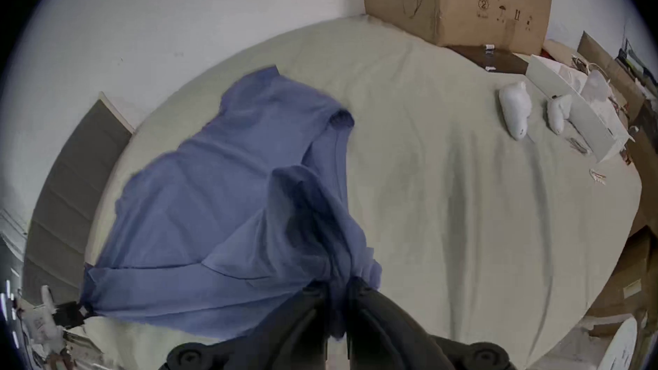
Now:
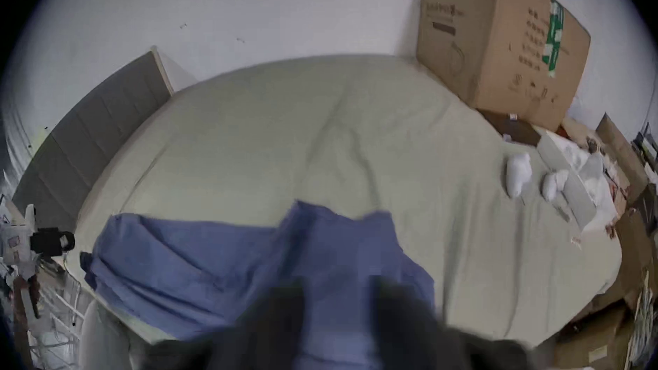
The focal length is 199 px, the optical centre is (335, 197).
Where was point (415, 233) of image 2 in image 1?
[409, 216]
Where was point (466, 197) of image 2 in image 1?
[462, 151]
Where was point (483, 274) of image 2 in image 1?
[503, 246]
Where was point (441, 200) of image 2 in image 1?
[432, 164]
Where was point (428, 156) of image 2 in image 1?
[403, 113]
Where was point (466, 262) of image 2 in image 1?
[480, 236]
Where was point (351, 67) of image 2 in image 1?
[298, 41]
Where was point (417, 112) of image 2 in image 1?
[379, 65]
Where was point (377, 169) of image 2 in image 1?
[345, 146]
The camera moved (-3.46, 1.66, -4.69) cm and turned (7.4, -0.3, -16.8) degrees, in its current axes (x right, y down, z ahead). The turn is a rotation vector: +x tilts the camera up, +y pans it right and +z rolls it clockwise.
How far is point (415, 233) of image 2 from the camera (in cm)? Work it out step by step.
Same point in image 1: (409, 216)
Lens distortion: small
Without the rotation = (409, 216) rotated by (-7.4, 0.3, 16.8) degrees = (400, 264)
Disparity in y = 264 - 233 = 31 px
Pixels from centre = 264 - 197 = 67 px
Depth = (focal length * move down - pixels from centre * move ahead) / disparity = (199 * 1.66 - 67 * (-4.69)) / 31 = (330.34 - (-314.23)) / 31 = 644.57 / 31 = 20.8 cm
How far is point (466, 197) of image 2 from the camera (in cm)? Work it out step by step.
Same point in image 1: (462, 151)
Lens distortion: too large to triangulate
Depth ~ 24.2 cm
